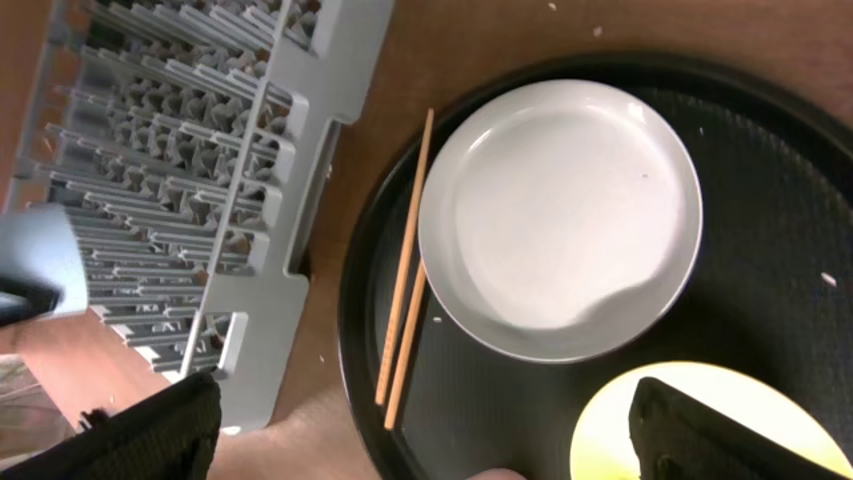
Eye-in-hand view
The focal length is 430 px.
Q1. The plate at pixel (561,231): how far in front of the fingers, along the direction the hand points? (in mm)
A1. 203 mm forward.

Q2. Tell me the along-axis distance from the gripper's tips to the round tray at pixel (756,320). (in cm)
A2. Something like 12.7 cm.

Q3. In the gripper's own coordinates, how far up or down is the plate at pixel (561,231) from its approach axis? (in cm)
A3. It's 4.8 cm down in the gripper's frame.

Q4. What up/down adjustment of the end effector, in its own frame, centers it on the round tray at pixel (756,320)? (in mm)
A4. It's 69 mm down.

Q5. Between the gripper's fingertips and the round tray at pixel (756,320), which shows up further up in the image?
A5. The round tray at pixel (756,320) is further up in the image.

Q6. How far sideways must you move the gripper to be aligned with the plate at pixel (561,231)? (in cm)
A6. 9.5 cm right, roughly.

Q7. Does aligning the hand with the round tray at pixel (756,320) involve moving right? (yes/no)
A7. Yes

